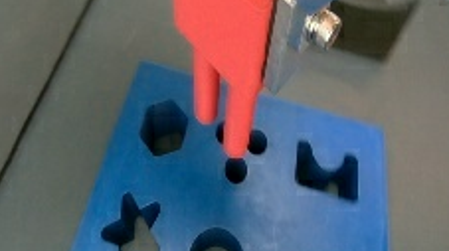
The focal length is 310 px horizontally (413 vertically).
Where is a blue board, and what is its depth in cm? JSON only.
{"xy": [305, 212], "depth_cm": 24.1}
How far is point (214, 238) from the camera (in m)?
0.256
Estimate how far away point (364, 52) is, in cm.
36.3
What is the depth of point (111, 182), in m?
0.252
